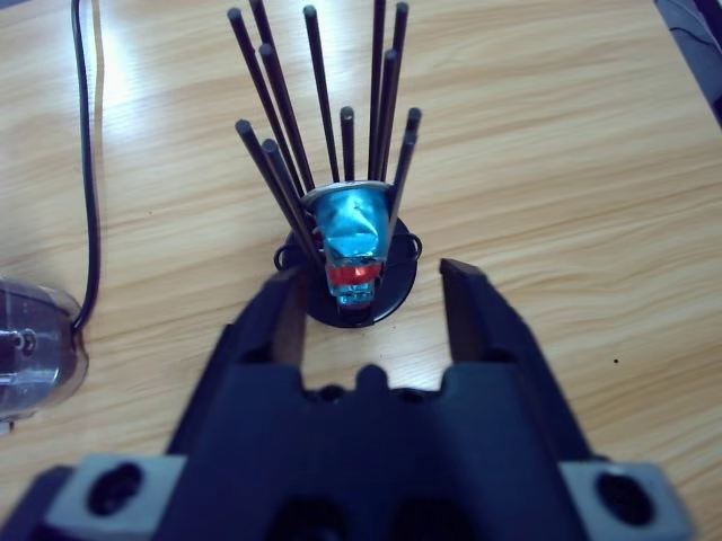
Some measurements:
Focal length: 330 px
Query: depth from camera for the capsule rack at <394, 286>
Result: about 0.273 m
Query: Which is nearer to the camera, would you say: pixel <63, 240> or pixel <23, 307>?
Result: pixel <23, 307>
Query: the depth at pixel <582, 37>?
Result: about 0.337 m
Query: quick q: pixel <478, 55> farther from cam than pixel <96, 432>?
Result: yes
